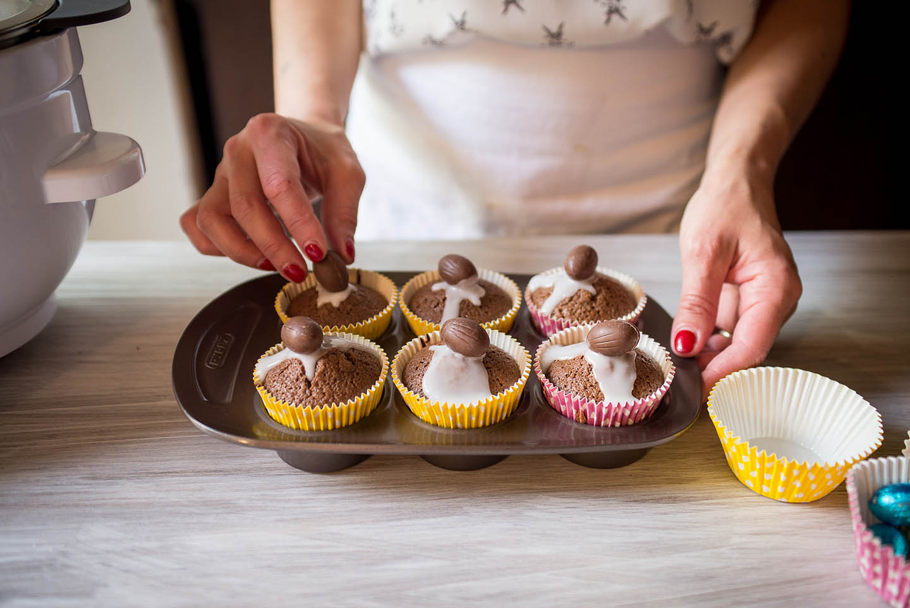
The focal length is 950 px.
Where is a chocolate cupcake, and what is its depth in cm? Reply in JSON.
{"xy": [461, 376], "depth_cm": 51.9}
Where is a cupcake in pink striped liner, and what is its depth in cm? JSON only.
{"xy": [603, 372], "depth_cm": 51.7}
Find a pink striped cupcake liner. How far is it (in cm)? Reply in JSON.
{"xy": [601, 407], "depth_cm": 50.5}
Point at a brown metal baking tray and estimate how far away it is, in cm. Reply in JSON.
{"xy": [390, 422], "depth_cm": 51.9}
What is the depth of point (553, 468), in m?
0.515
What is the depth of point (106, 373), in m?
0.585
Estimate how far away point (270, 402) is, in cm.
50.9
